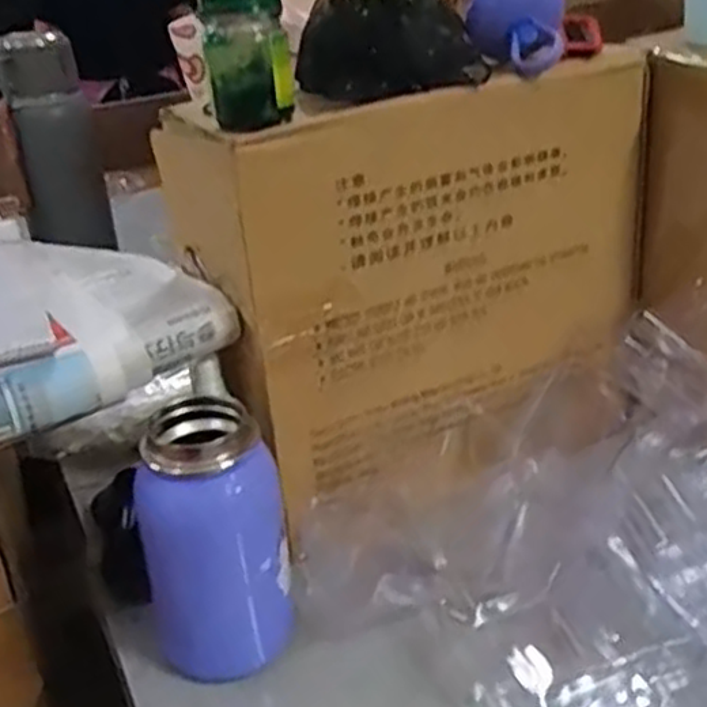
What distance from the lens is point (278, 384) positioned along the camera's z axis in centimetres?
53.2

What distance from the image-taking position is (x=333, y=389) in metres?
0.550

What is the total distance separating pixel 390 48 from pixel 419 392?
0.686ft

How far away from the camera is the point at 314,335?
531 mm

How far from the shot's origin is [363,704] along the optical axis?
1.578ft

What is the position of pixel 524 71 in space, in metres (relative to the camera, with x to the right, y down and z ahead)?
(0.100, -0.166, 0.538)

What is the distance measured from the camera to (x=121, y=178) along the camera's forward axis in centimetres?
134.0

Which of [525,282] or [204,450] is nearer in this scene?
[204,450]

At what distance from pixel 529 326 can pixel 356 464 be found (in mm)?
146

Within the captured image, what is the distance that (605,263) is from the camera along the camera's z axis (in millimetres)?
618

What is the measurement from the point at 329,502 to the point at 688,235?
0.946ft

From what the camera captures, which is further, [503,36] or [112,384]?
[503,36]

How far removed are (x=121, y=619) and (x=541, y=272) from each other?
0.336 meters

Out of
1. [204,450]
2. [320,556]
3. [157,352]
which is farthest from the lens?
[320,556]

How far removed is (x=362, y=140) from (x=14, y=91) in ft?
1.791

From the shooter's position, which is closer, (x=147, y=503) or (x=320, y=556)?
(x=147, y=503)

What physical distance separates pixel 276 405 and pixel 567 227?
222 mm

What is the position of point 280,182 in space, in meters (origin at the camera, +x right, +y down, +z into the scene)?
(-0.038, -0.089, 0.479)

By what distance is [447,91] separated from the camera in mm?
509

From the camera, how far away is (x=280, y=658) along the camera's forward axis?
1.659 ft

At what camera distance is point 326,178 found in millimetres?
492

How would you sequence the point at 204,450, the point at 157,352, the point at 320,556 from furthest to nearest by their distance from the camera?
the point at 320,556 → the point at 157,352 → the point at 204,450

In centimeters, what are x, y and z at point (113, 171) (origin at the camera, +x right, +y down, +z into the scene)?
(-34.3, -26.0, 131.8)
